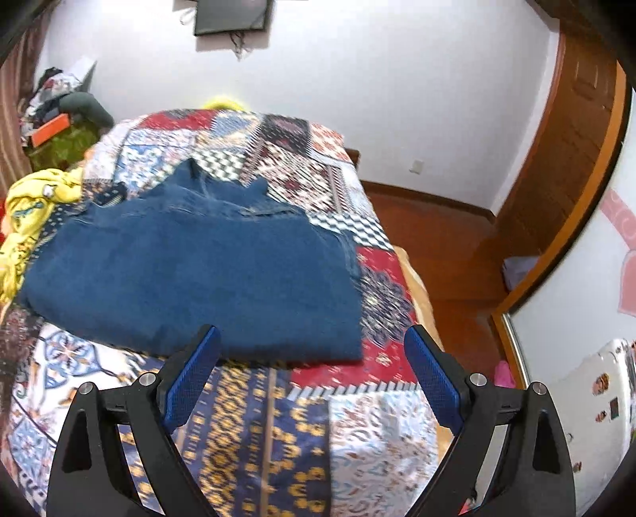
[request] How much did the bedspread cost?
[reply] Can't tell from the photo
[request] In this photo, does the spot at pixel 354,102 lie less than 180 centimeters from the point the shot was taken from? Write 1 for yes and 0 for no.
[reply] 1
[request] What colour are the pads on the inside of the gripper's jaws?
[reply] The pads on the gripper's jaws are blue.
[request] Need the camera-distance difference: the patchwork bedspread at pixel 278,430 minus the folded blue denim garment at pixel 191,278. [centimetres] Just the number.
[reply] -7.5
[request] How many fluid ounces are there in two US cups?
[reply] There are 16 US fluid ounces in two US cups.
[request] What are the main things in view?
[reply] Bed, patterned bedspread, denim garment, yellow cloth, door, gripper
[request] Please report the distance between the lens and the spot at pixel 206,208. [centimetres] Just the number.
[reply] 31.8
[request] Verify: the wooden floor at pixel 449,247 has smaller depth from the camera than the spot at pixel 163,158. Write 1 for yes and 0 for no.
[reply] 0
